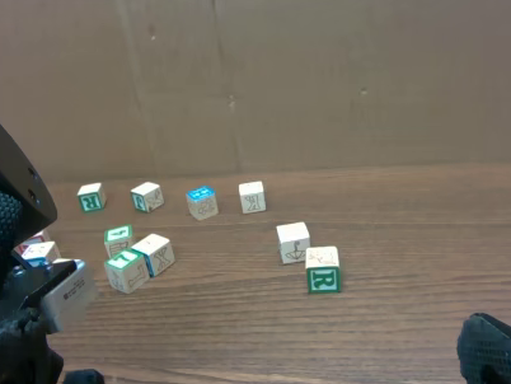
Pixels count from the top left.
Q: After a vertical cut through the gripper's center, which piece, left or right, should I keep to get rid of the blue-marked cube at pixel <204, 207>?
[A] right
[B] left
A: A
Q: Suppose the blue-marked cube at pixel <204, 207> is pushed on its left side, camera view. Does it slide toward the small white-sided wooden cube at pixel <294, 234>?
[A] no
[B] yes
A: B
